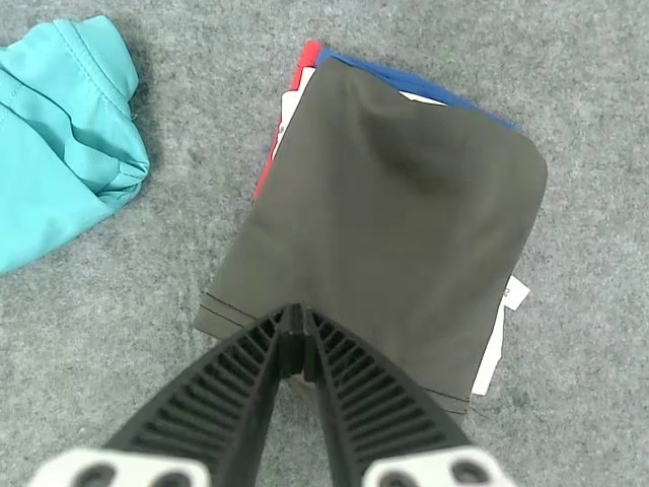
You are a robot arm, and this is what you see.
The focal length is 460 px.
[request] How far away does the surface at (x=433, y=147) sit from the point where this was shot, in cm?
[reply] approximately 23.7 cm
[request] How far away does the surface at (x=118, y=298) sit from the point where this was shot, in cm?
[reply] approximately 27.7 cm
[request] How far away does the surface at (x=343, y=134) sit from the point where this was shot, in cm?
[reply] approximately 24.5 cm
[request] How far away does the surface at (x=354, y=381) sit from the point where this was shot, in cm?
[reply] approximately 9.9 cm
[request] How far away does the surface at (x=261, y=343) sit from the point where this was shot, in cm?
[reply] approximately 12.0 cm
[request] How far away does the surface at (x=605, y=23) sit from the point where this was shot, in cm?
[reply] approximately 34.7 cm
